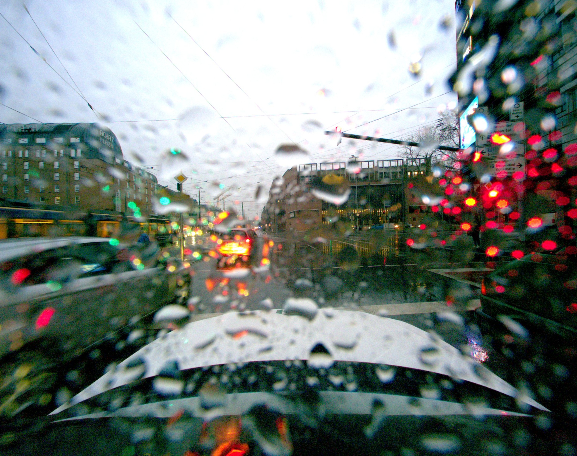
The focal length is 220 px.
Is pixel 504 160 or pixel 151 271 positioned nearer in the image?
pixel 151 271

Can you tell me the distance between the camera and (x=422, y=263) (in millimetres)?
8519

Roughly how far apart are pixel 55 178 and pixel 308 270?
7311cm

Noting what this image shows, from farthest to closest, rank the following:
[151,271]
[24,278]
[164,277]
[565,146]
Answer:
[565,146], [164,277], [151,271], [24,278]

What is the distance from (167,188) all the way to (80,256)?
8.81 metres

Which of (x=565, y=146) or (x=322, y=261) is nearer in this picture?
(x=322, y=261)

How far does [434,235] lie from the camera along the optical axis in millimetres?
13451

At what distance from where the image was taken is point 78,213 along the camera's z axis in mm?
14452

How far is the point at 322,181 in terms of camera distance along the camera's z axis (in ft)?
217

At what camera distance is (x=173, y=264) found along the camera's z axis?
4171 millimetres

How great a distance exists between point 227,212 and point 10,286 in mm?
7831

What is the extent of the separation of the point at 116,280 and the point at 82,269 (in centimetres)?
41

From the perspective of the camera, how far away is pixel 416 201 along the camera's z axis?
63.7m

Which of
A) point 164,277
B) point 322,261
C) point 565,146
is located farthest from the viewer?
point 565,146

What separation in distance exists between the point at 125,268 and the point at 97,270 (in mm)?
567

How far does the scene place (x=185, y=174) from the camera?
1067 centimetres

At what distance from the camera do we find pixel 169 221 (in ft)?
34.5

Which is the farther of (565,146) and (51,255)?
(565,146)

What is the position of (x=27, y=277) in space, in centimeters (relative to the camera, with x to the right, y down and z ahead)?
(-273, 51, 238)

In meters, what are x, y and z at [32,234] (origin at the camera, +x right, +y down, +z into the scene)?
(-2.44, 0.06, 2.16)

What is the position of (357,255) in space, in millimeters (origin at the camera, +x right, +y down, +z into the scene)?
(12850, 5077, 41543)

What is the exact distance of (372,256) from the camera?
40.7 metres

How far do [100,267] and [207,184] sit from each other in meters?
8.89
